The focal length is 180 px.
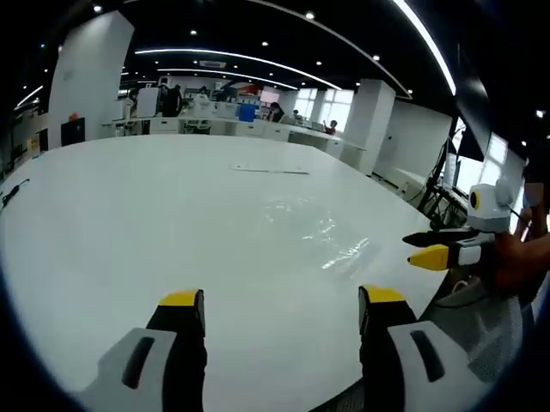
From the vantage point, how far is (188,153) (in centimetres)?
61.0

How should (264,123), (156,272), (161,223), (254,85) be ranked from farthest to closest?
1. (254,85)
2. (264,123)
3. (161,223)
4. (156,272)

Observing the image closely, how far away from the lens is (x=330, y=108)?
17.545 feet

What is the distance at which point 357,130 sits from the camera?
4.129 metres

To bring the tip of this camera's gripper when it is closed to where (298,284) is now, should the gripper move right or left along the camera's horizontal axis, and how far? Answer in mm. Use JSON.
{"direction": "right", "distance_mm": 28}

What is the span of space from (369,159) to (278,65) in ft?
12.176

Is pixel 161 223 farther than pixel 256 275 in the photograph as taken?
Yes

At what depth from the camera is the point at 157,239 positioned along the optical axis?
0.233 metres

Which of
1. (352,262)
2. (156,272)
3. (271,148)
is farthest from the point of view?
(271,148)

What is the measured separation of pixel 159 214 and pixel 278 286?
245mm

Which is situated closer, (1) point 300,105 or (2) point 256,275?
(2) point 256,275

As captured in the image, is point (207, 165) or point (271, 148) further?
point (271, 148)

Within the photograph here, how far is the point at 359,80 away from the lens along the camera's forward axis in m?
3.884

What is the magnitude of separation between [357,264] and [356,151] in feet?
13.280

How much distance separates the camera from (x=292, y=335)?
0.164 metres

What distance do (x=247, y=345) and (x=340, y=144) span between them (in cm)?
356.2

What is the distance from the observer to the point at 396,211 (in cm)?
57.0

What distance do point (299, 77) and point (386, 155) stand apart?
417.9cm

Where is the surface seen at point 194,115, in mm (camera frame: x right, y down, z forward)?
(-1069, -1154, 1889)

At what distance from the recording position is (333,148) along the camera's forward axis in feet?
10.514

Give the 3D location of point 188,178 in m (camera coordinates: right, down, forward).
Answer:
(-0.242, -0.078, 0.436)

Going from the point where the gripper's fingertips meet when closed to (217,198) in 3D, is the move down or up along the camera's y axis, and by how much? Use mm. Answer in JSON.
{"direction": "up", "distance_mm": 70}

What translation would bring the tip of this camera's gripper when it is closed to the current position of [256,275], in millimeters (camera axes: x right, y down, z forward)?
(-29, 41, 105)

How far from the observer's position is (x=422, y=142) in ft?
10.786

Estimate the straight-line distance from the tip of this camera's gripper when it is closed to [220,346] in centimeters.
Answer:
10.4

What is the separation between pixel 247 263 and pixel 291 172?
1.504 feet

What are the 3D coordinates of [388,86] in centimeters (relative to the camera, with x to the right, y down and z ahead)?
(274.5, -309.0, 325.0)
